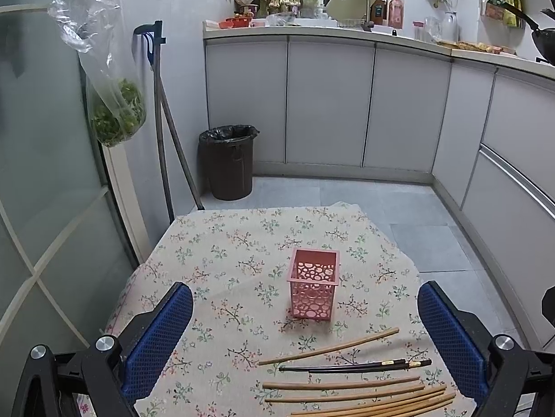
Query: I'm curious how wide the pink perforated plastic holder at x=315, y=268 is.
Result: 6.8 cm
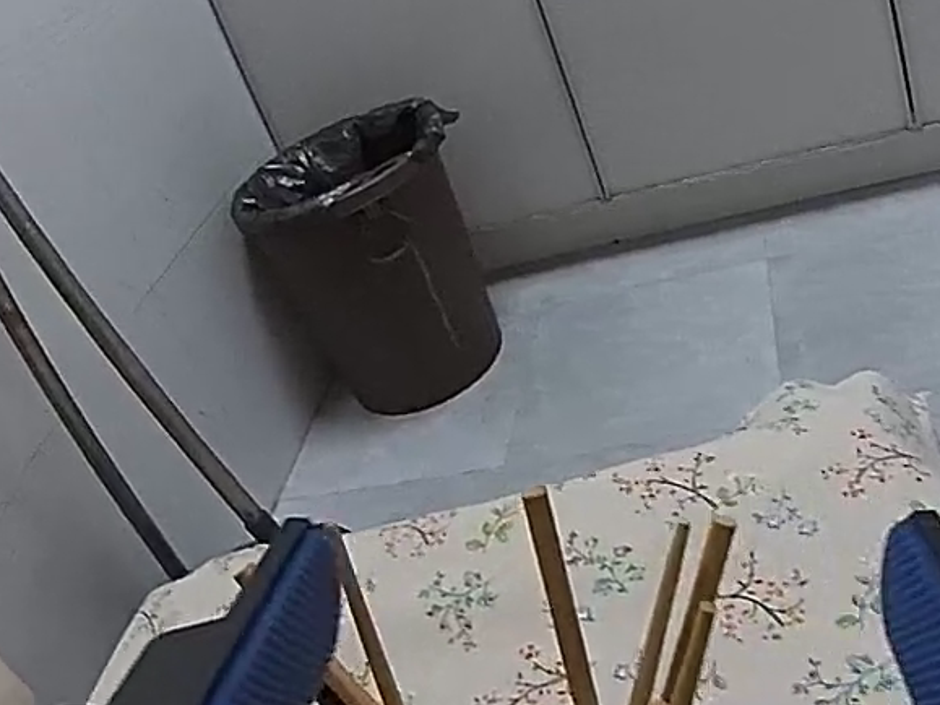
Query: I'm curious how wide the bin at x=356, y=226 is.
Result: 23.1 cm
